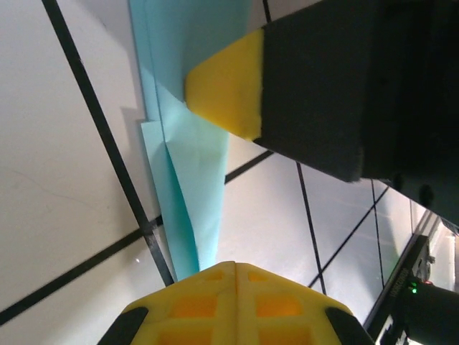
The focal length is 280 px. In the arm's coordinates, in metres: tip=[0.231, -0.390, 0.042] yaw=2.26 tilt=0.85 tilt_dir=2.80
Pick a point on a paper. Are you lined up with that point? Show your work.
Paper: at (190, 165)
Where the gripper would land, going straight down: (177, 253)
Error right in the image ≈ 0.006 m
Error up in the image ≈ 0.035 m
Image right, in the arm's axes = (cos(yaw), sin(yaw)) = (cos(2.26), sin(2.26)) = (-0.636, 0.772)
Image up, in the arm's axes = (-sin(yaw), cos(yaw)) = (-0.772, -0.636)
Move = error right × image right + error up × image up = 0.006 × (-0.636, 0.772) + 0.035 × (-0.772, -0.636) = (-0.031, -0.018) m
Target = tip + move = (0.231, -0.390) + (-0.031, -0.018) = (0.200, -0.408) m
Distance to move = √((-0.031)² + (-0.018)²) = 0.036 m
Lined up (within 0.02 m)? 0.036 ≥ 0.02, so no
